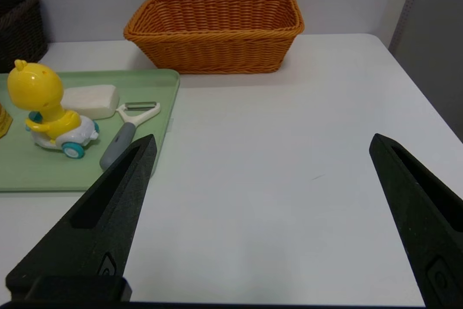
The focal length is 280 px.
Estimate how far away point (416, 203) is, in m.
0.084
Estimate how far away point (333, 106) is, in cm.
43.1
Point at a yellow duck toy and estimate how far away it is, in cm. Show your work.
Pixel: (35, 87)
Edge pixels: (23, 108), (61, 84)
Apparent span = √((61 − 23)² + (108 − 84)²) = 45 px
Real span ≈ 4.9 cm
Distance = focal length × real span / apparent span = 280 × 4.9 / 45 = 30.5 cm
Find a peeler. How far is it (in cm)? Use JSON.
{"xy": [121, 141], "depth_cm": 36.1}
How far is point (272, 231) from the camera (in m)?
0.289
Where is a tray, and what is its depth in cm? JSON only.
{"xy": [6, 165], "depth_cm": 36.4}
